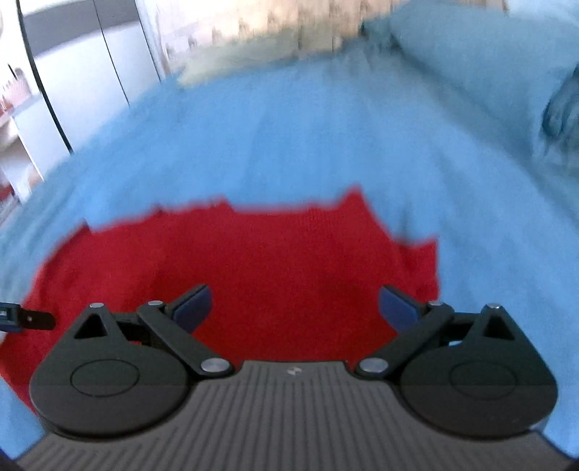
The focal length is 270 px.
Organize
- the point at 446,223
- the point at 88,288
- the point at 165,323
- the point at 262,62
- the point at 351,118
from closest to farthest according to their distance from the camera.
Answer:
the point at 165,323
the point at 446,223
the point at 88,288
the point at 351,118
the point at 262,62

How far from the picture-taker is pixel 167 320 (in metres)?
0.081

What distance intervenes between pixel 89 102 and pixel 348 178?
50.91 inches

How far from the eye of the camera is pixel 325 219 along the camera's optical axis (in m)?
0.217

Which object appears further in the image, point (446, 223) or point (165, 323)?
point (446, 223)

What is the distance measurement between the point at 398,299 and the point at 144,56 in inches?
68.96

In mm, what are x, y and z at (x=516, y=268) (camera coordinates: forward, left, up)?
(130, -142, -18)

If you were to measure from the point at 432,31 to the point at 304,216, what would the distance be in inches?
22.82

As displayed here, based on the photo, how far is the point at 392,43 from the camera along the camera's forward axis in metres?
0.688

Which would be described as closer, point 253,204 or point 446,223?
point 446,223

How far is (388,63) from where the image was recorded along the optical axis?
598 millimetres

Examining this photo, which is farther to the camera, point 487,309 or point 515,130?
point 515,130

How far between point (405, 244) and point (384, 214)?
0.034 m

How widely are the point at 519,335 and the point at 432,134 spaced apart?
0.271m

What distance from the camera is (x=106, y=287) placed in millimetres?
232

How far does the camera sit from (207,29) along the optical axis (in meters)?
0.933

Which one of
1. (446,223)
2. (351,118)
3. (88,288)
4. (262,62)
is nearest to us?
(446,223)

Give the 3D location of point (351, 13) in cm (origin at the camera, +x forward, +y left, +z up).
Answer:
(83.5, -23.8, 97.0)

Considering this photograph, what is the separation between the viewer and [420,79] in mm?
444

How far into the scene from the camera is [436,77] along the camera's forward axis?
44.1 cm

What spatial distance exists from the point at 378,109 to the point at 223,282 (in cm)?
32.9

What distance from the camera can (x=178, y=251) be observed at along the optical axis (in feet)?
0.788

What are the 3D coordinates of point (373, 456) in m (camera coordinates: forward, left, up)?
(0.034, -0.013, -0.037)
